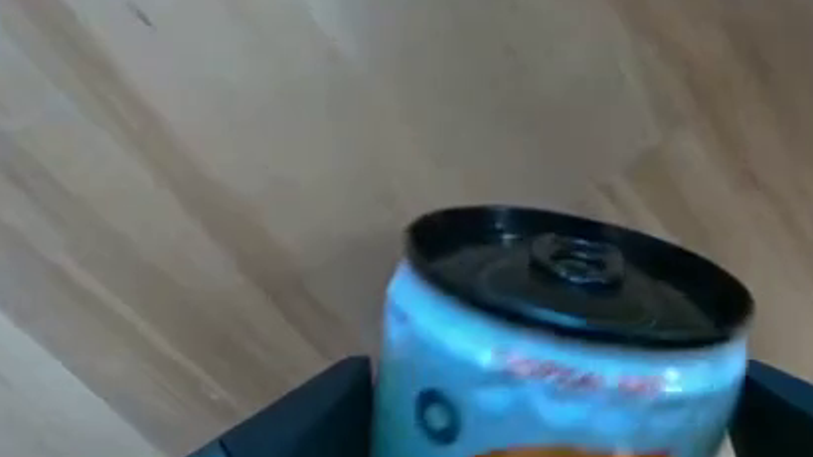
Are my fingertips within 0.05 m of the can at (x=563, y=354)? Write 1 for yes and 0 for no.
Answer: 1
